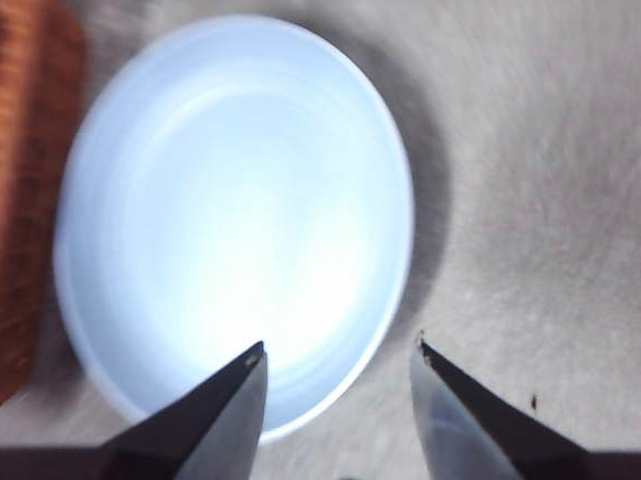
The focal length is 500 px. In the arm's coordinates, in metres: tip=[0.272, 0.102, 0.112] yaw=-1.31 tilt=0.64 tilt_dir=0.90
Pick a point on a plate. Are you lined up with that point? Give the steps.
Plate: pixel (237, 203)
Spot straight below the gripper: (436, 355)
Offset right in the image ≈ -0.103 m
Offset up in the image ≈ 0.075 m
Image right, in the arm's axes = (cos(yaw), sin(yaw)) = (cos(-1.31), sin(-1.31)) = (0.258, -0.966)
Image up, in the arm's axes = (-sin(yaw), cos(yaw)) = (0.966, 0.258)
Move = offset right × image right + offset up × image up = -0.103 × (0.258, -0.966) + 0.075 × (0.966, 0.258) = (0.046, 0.119) m
Goal = tip + move = (0.272, 0.102) + (0.046, 0.119) = (0.318, 0.221) m
Distance to move = √(0.046² + 0.119²) = 0.128 m
Lined up (within 0.02 m)? 0.128 ≥ 0.02, so no
